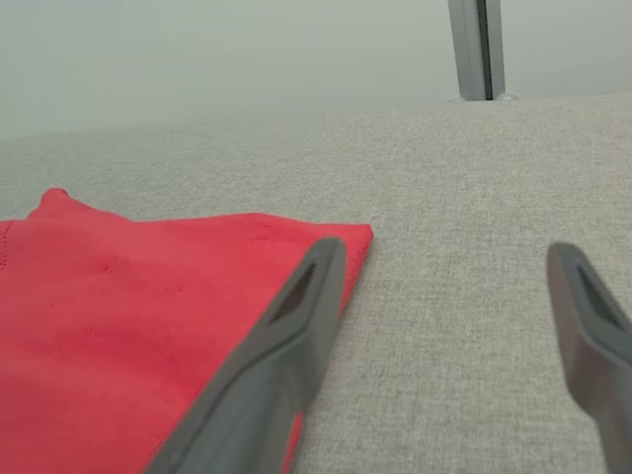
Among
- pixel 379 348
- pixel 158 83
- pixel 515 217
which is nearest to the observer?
pixel 379 348

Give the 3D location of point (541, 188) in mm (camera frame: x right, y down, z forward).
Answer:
(122, -27, 265)

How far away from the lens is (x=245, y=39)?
78.3 cm

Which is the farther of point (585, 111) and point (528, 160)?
point (585, 111)

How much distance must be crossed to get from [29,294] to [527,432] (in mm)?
223

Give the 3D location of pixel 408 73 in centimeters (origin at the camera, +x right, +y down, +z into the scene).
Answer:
(12.7, -22.9, 71.1)

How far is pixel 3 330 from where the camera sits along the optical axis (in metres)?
0.241

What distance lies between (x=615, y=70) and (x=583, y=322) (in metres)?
0.664

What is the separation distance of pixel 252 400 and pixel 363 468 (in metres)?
0.116

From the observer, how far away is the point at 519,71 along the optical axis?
2.145 ft

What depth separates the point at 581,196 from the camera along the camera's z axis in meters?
0.249

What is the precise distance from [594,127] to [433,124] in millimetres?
117

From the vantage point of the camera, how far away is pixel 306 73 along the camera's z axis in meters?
0.774

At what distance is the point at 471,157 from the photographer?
1.022 feet

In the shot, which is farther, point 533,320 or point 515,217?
point 515,217

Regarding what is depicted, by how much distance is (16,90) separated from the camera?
102.9 cm

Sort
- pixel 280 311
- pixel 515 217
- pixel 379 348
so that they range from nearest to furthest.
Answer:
pixel 280 311
pixel 379 348
pixel 515 217

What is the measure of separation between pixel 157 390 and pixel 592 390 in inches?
6.20

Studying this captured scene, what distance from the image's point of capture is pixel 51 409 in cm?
19.5

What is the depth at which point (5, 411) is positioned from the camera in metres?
0.203

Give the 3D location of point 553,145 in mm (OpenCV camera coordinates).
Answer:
(147, -59, 302)

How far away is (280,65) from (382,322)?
0.638m

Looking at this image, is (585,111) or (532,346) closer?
(532,346)
